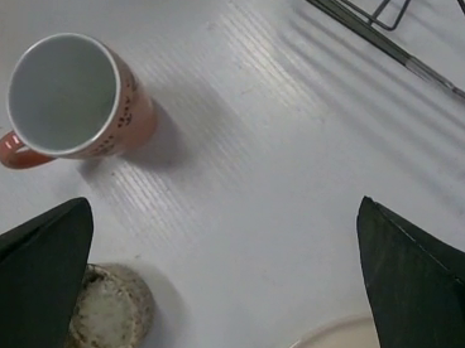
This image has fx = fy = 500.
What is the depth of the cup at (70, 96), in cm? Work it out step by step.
Physical size ~ 7.0 cm
Opposite edges: (61, 35), (80, 158)
Size in the image = sqrt((80 - 61)**2 + (158 - 35)**2) = 124 px
Depth = focal length * physical size / size in the image = 500 * 7.0 / 124 = 28.2 cm
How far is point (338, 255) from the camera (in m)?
0.32
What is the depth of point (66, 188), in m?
0.36
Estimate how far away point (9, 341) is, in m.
0.10
